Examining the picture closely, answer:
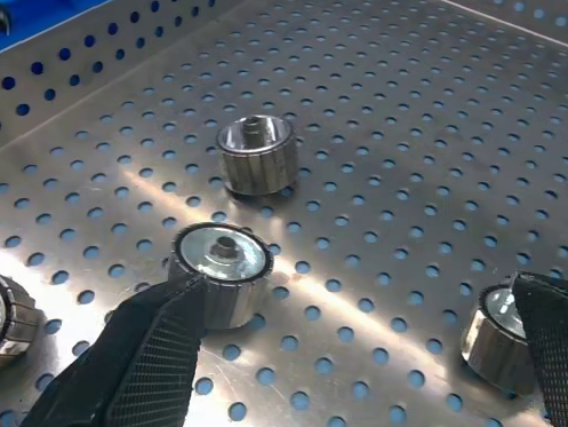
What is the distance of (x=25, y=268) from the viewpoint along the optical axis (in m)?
0.203

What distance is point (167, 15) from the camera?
0.304m

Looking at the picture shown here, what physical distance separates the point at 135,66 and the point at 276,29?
0.106 meters

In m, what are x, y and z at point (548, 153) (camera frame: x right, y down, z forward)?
(0.158, -0.036, 0.262)

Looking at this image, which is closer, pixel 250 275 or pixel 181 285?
pixel 181 285

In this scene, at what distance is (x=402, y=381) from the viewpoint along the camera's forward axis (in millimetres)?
173

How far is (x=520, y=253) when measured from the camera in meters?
0.217

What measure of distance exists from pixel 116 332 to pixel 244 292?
9.6 centimetres

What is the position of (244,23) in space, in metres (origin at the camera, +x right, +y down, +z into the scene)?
(-0.029, -0.140, 0.342)

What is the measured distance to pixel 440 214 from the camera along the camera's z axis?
0.753 feet

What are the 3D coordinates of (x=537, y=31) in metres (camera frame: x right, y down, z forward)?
(0.199, -0.143, 0.349)

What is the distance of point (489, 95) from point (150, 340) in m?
0.293

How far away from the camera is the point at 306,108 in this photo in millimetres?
282

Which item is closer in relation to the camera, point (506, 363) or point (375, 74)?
point (506, 363)

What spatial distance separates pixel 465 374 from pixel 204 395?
0.341 ft

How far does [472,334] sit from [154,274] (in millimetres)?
136

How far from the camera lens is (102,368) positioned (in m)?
0.064

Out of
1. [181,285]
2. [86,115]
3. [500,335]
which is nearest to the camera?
[181,285]

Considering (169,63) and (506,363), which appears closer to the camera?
(506,363)

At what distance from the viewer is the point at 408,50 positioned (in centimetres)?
32.8

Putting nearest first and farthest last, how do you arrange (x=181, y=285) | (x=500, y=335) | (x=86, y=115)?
(x=181, y=285) → (x=500, y=335) → (x=86, y=115)

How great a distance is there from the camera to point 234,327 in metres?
0.185

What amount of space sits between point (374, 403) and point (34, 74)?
23.4 cm
